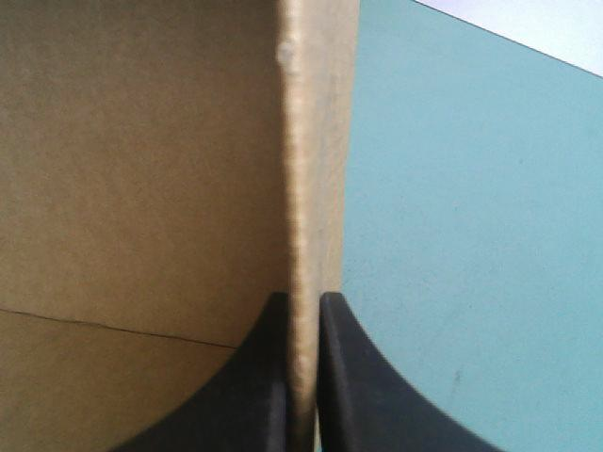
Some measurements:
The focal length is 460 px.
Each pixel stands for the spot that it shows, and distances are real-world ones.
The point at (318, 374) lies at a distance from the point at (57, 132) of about thirteen centimetres.
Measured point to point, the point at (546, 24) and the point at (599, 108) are eleven centimetres apart.
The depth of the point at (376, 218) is forty-two centimetres.
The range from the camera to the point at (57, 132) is seventeen centimetres.
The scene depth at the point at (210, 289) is nineteen centimetres.
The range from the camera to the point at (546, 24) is fifty-two centimetres.
